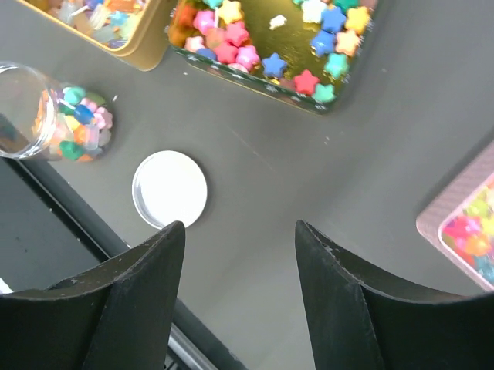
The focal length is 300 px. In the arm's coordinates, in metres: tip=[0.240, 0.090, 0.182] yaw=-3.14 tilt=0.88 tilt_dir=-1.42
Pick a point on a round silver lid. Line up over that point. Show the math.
Round silver lid: at (170, 189)
Spot straight below the gripper: (270, 205)
Gap right in the picture ≈ -0.111 m
Gap up in the picture ≈ 0.016 m
Picture right, in the arm's axes = (cos(yaw), sin(yaw)) = (cos(-3.14), sin(-3.14)) = (-1.000, -0.002)
Picture up, in the arm's axes = (-sin(yaw), cos(yaw)) = (0.002, -1.000)
Move = gap right · picture right + gap up · picture up = -0.111 · (-1.000, -0.002) + 0.016 · (0.002, -1.000) = (0.111, -0.016) m
New position = tip + move = (0.240, 0.090) + (0.111, -0.016) = (0.351, 0.074) m
Distance to move = √(0.111² + (-0.016)²) = 0.112 m
Lined up to begin with (within 0.02 m)? 0.112 ≥ 0.02, so no
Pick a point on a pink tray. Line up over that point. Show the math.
Pink tray: at (467, 223)
Spot straight below the gripper: (270, 205)
Gap right in the picture ≈ 0.182 m
Gap up in the picture ≈ -0.012 m
Picture right, in the arm's axes = (cos(yaw), sin(yaw)) = (cos(-3.14), sin(-3.14)) = (-1.000, -0.002)
Picture up, in the arm's axes = (-sin(yaw), cos(yaw)) = (0.002, -1.000)
Move = gap right · picture right + gap up · picture up = 0.182 · (-1.000, -0.002) + (-0.012) · (0.002, -1.000) = (-0.182, 0.012) m
New position = tip + move = (0.240, 0.090) + (-0.182, 0.012) = (0.058, 0.102) m
Distance to move = √((-0.182)² + 0.012²) = 0.182 m
Lined up to begin with (within 0.02 m)? 0.182 ≥ 0.02, so no
